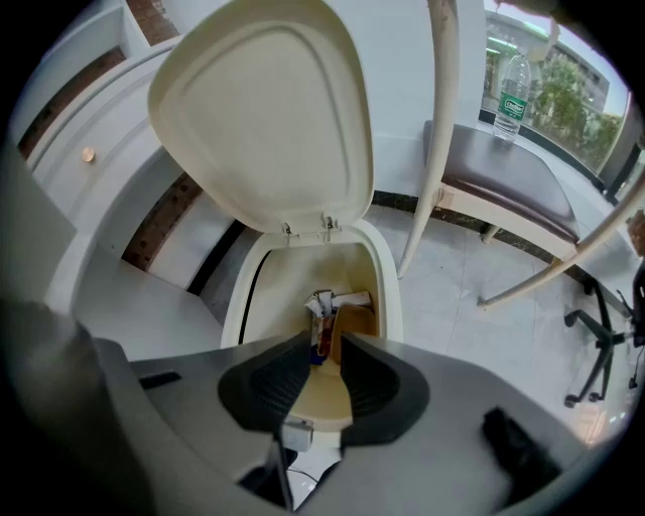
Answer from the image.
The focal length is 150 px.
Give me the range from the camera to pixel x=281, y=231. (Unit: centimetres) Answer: Roughly 22.6 centimeters.
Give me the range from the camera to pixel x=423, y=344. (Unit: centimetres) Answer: Roughly 39.3 centimeters.
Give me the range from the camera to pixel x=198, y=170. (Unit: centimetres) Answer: Roughly 12.1 centimeters.
